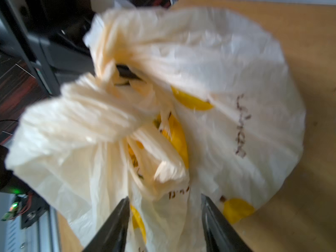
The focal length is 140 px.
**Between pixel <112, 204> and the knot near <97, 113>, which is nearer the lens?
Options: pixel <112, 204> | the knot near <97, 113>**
the knot near <97, 113>

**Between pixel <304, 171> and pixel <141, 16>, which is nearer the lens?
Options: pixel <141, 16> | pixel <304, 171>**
pixel <141, 16>

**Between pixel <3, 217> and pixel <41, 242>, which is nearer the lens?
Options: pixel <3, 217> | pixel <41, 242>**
pixel <41, 242>

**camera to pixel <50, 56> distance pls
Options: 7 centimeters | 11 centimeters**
11 centimeters

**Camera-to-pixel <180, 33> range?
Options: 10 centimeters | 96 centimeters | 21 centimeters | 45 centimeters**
10 centimeters

